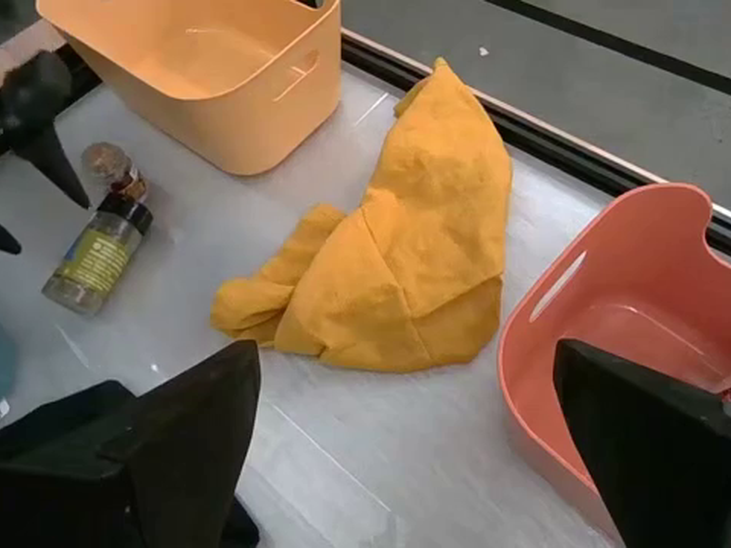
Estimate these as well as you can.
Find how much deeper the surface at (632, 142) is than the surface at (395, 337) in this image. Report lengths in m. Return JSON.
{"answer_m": 1.151}
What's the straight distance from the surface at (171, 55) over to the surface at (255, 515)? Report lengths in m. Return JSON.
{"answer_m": 0.516}
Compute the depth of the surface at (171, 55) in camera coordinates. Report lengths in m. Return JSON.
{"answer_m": 0.585}
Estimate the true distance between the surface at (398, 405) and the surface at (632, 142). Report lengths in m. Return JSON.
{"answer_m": 1.486}
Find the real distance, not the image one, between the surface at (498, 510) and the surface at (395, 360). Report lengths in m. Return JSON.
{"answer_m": 0.122}
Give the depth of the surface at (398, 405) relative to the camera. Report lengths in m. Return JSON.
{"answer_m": 0.367}
